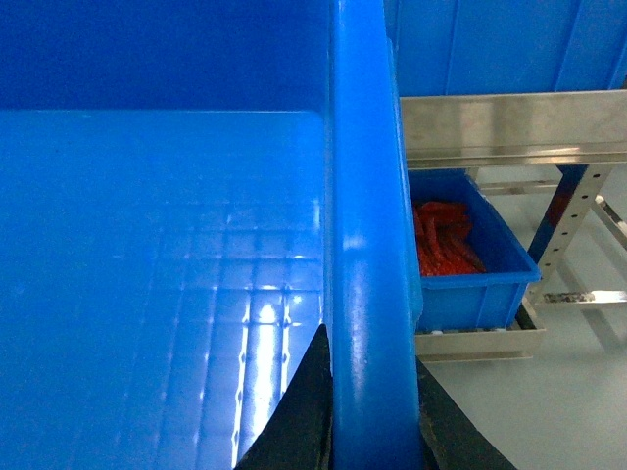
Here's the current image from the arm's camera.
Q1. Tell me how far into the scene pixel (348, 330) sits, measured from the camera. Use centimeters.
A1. approximately 7.8 centimeters

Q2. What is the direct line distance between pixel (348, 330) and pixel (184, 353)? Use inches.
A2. approximately 7.2 inches

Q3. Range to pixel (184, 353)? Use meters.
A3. approximately 0.231 meters

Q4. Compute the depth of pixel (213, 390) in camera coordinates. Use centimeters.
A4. approximately 22.1 centimeters

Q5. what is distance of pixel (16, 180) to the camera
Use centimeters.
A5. approximately 28.2 centimeters

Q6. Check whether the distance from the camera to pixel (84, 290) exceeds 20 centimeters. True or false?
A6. true

